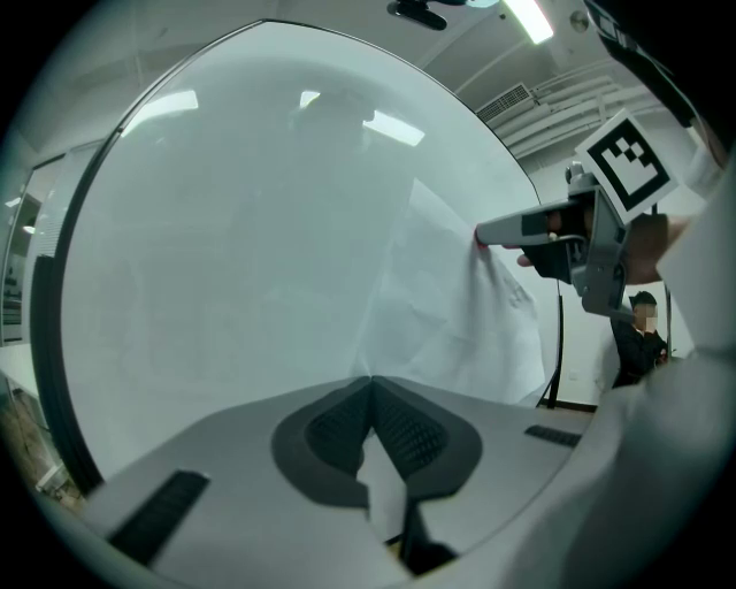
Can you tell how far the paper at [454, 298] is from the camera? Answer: Roughly 149 mm from the viewpoint.
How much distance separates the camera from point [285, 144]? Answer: Roughly 97 mm.
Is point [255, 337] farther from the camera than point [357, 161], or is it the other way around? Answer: Point [357, 161] is further.
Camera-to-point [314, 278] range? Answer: It's roughly 100 mm from the lens.
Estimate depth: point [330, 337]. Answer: Approximately 101 mm.
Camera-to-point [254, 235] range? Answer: It's 87 mm away.
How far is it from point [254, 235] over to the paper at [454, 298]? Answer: My estimate is 162 mm.
